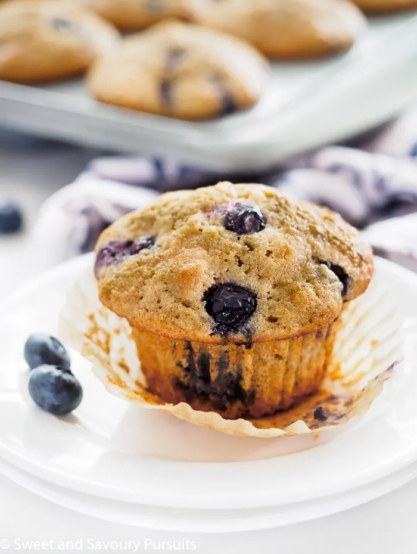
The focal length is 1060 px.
Can you estimate how far the surface at (86,299) is from the parchment cupcake wrapper at (314,414)? Answer in centimeters.
Answer:
8.0
From this vantage point, how far off is the parchment cupcake wrapper? Answer in centimeters.
Answer:
29.8
What's the length of the vector from the surface at (200,222) to the muffin base at (236,371)? Answer in centimeters.
Answer:
4.3
What's the depth of the muffin base in this frame? Answer in centimeters.
Answer:
29.8
What depth would a depth sensor at the camera report for the surface at (200,222)? Answer in centimeters.
Answer:
29.9
